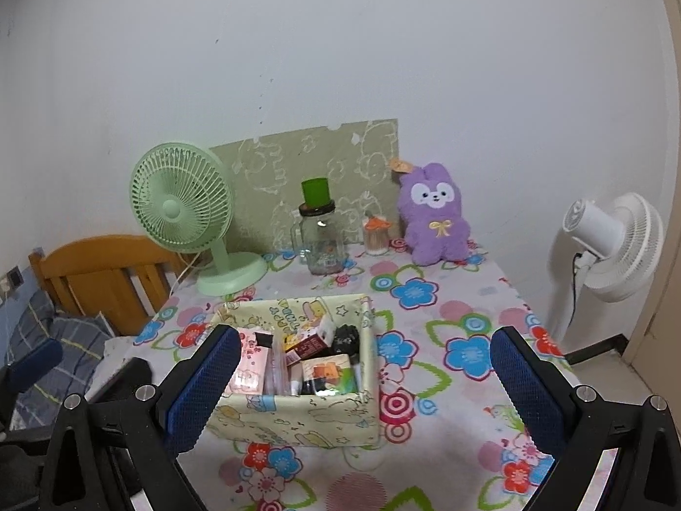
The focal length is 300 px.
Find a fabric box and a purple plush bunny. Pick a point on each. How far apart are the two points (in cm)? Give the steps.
Fabric box: at (306, 420), depth: about 23.5 cm
Purple plush bunny: at (428, 204), depth: about 58.9 cm
Gap in the image plane: about 29.7 cm
Depth gap = 58.9 - 23.5 = 35.4 cm
Total distance = sqrt(gap in the image plane^2 + depth gap^2) = sqrt(29.7^2 + 35.4^2) = 46.2 cm
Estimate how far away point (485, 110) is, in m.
0.612
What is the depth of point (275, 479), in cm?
22.5
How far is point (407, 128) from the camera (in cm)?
62.9
